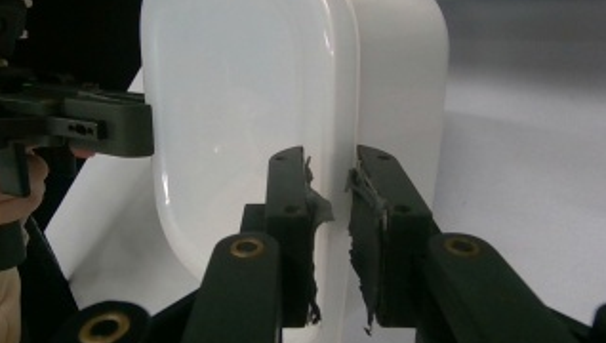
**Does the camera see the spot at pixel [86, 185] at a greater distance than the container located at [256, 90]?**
Yes

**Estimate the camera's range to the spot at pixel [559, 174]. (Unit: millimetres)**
Roughly 151 mm

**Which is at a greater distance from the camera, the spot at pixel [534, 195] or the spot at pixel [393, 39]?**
The spot at pixel [534, 195]

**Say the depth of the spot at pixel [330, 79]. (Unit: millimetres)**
Roughly 98 mm

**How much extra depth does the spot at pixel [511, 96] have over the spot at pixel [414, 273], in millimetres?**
Roughly 95 mm

